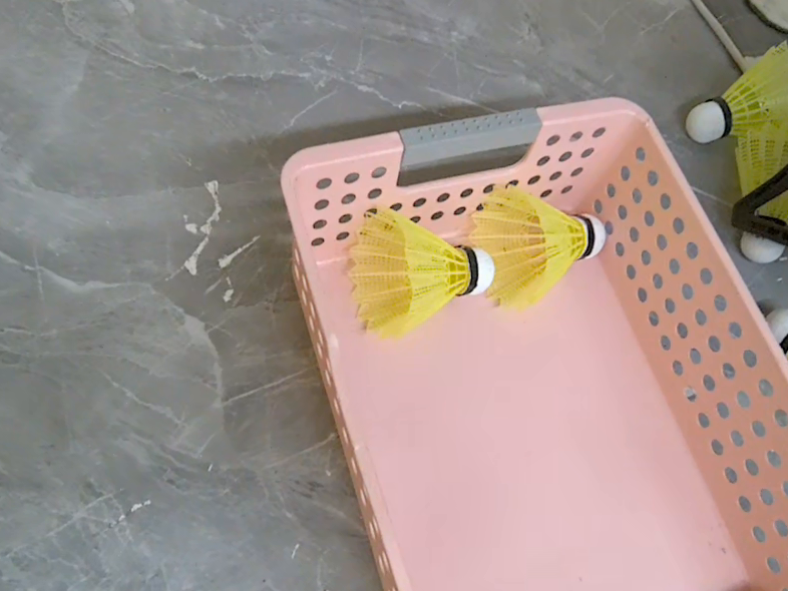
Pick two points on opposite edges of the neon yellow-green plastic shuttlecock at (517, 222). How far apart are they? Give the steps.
Actual span ≈ 6.0 cm
Edge pixels: (493, 193), (561, 277)
Span in pixels = √((561 - 493)² + (277 - 193)²) = 108 px
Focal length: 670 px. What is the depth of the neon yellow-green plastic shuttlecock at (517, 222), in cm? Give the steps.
Depth = focal length · actual span / span in pixels = 670 · 6.0 / 108 = 37.2 cm
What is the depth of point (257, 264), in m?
0.386
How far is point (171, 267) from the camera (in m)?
0.376
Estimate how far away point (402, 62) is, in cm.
46.8
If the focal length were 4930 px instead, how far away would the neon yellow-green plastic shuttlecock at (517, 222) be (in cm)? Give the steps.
Depth = focal length · actual span / span in pixels = 4930 · 6.0 / 108 = 273.9 cm
